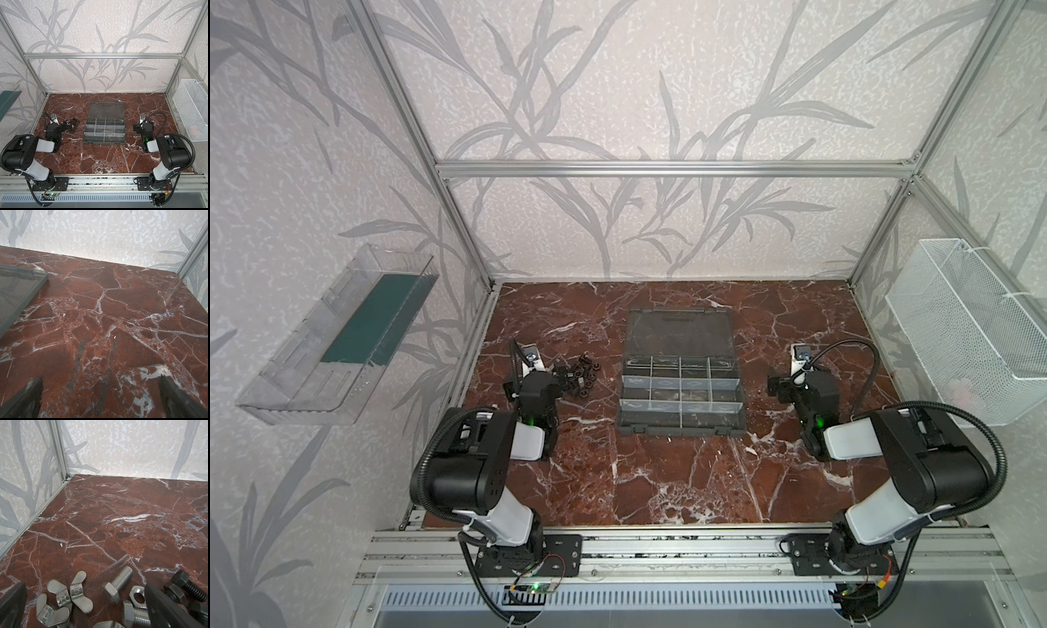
Sighting down the gripper, is the screws located at (118, 586) within 1.2 inches of that line? (Y/N) Answer: N
How far does the TCP still need to travel forward to reach the level of the screws located at (118, 586)? Use a full sentence. Answer: In the pointing direction, the distance still to close between the jaws and the screws located at (118, 586) is 1.5 inches.
